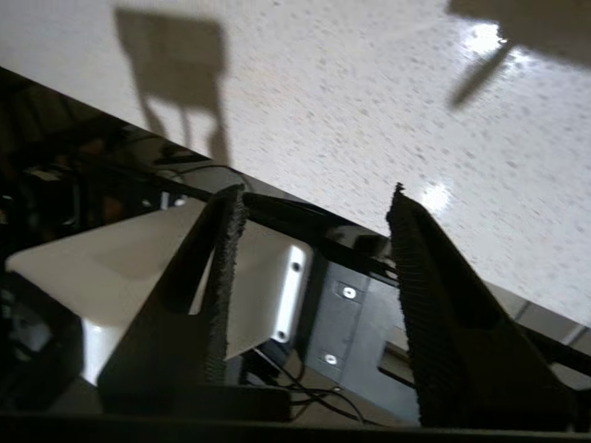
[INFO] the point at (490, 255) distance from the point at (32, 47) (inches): 19.3
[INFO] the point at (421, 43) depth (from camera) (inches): 9.1
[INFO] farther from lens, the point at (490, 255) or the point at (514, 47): point at (490, 255)
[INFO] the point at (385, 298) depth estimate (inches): 15.6
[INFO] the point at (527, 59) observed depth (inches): 8.3
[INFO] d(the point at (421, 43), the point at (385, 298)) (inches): 9.6
